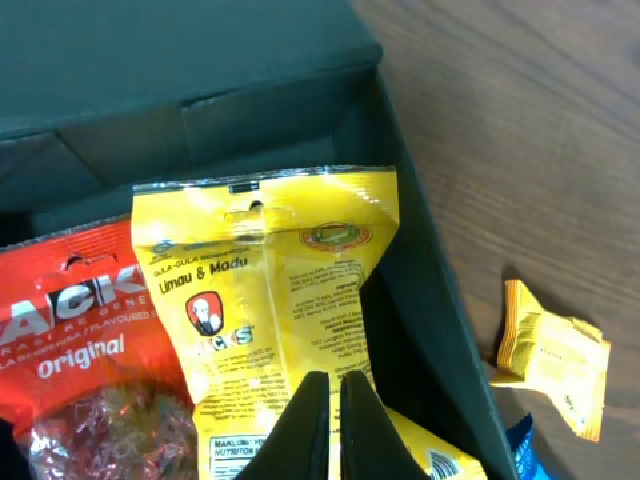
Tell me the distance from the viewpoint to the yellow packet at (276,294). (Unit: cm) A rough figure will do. 16 cm
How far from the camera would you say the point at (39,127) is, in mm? 140 mm
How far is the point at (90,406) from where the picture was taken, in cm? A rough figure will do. 16 cm
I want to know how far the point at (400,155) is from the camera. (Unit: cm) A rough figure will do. 16 cm
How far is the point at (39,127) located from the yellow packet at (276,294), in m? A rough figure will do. 0.10 m
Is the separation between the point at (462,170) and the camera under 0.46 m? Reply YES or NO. YES
